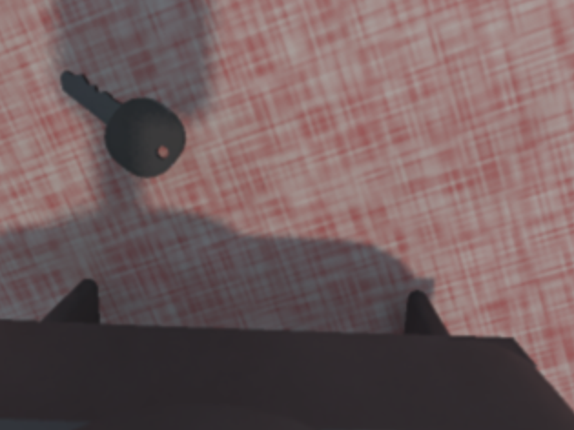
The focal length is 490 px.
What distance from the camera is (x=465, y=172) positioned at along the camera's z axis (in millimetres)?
151

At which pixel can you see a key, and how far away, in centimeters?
(132, 126), 15.0 centimeters

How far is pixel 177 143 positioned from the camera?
0.150 metres

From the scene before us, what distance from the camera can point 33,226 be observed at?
6.47 inches

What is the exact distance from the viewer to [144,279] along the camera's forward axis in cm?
16.7

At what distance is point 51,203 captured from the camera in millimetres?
162
